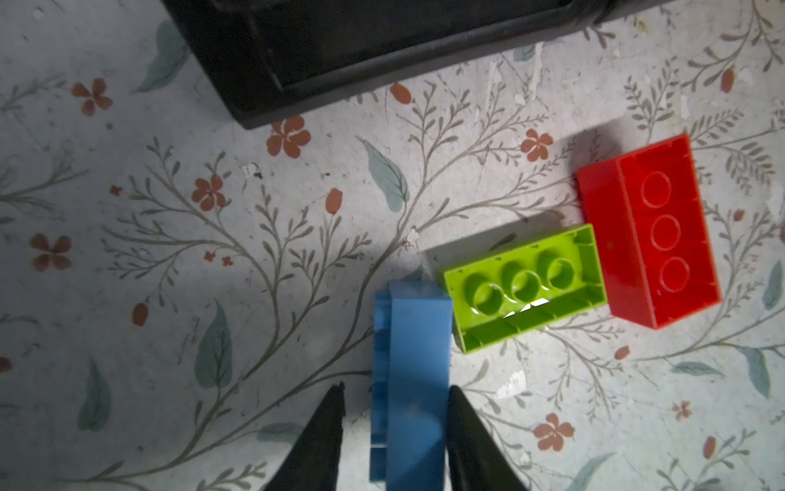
How long would the red lego at (639, 190) be if I held it up to a ruler?
A. 121 mm B. 63 mm
B.
Looking at this photo, what's the depth of the red lego at (639, 190)?
A. 103 mm B. 50 mm
A.
At what distance from the camera does the lime-green lego at (521, 289) appear?
A. 28 mm B. 44 mm C. 71 mm D. 113 mm
D.
